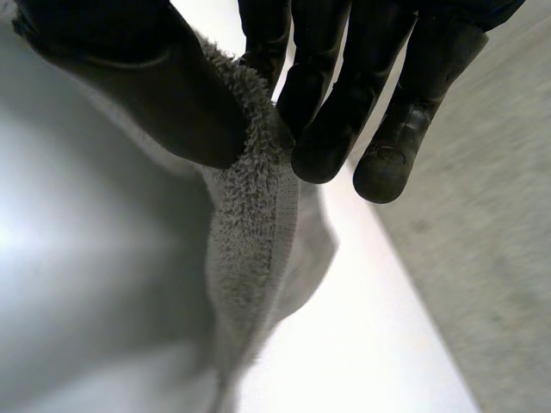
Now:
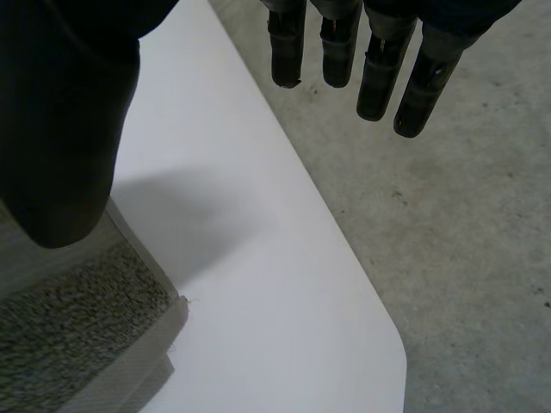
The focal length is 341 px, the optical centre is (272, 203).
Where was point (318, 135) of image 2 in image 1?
[426, 258]
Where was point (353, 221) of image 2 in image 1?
[454, 334]
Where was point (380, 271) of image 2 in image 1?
[479, 385]
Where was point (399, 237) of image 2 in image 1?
[499, 357]
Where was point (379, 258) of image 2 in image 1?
[479, 372]
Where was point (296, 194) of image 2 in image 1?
[407, 307]
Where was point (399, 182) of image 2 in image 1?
[499, 308]
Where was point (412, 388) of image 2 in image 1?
out of view
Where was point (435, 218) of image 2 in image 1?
[536, 346]
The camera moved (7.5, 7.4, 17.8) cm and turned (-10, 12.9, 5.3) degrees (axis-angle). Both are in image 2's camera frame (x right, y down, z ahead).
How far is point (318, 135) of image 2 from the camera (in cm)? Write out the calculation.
In image 1: (426, 258)
Lens distortion: small
With the camera's turn undone = (426, 258) rotated by (10, -12.9, -5.3) degrees = (341, 186)
Parallax in y = 186 - 135 = 51 px
Pixels from centre = 186 - 203 = -17 px
Depth = (focal length * move down - pixels from centre * move ahead) / parallax = (341 * 7.4 - (-17) * 17.8) / 51 = (2523.4 - (-302.6)) / 51 = 2826 / 51 = 55.4 cm
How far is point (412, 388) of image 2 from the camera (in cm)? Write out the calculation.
In image 1: out of view, so can't triangulate
Estimated depth ≈ 58.1 cm
